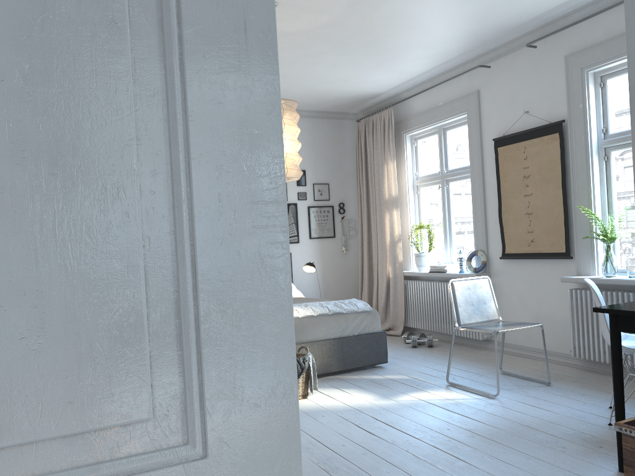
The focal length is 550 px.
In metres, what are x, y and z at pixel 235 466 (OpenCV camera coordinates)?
(-0.10, 0.26, 0.67)

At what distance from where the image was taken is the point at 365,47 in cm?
480

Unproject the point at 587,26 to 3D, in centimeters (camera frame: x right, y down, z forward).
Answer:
(210, -172, 427)

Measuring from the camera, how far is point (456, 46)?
492cm

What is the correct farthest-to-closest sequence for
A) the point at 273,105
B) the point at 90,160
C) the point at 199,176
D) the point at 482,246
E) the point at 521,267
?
the point at 482,246, the point at 521,267, the point at 273,105, the point at 199,176, the point at 90,160

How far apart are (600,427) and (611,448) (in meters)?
0.31

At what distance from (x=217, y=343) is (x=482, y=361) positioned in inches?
182

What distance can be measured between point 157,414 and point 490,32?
4.75m

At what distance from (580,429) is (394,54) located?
348 centimetres

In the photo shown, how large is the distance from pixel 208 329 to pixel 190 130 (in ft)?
0.78

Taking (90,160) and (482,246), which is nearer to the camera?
(90,160)

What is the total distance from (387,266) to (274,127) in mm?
5848

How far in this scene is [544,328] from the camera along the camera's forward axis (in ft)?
15.8

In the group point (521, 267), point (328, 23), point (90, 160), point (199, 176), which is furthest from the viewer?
point (521, 267)

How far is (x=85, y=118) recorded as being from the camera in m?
0.60

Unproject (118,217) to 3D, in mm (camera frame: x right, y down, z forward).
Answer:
(-222, -34, 613)

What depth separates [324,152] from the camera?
7.12 m

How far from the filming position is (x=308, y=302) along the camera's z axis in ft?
16.2

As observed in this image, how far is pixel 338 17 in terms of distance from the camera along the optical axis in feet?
13.6

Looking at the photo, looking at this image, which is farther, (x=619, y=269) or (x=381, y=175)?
(x=381, y=175)

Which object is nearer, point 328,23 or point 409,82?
point 328,23

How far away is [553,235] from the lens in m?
4.62

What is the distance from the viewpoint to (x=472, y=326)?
412 centimetres
